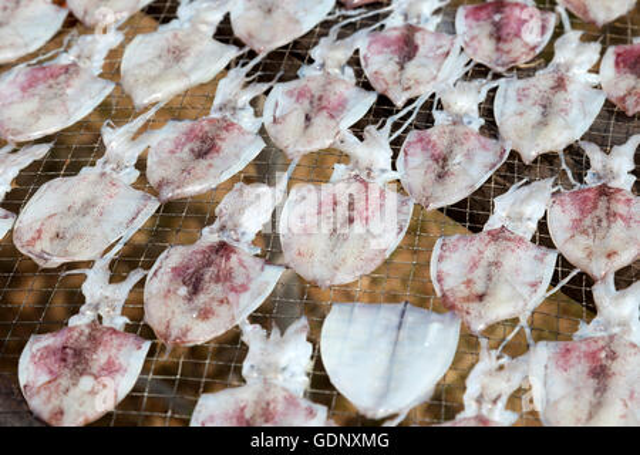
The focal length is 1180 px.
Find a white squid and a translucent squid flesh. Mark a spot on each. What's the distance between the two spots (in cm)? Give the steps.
White squid: at (347, 213), depth ≈ 90.1 cm
Translucent squid flesh: at (84, 357), depth ≈ 83.5 cm
Offset in the image plane ≈ 21.4 cm
Depth offset = 90.1 − 83.5 = 6.6 cm
Total distance = √(offset in the image plane² + depth offset²) = √(21.4² + 6.6²) = 22.4 cm
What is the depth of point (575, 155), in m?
0.952
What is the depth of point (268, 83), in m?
1.017
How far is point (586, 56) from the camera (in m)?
1.015
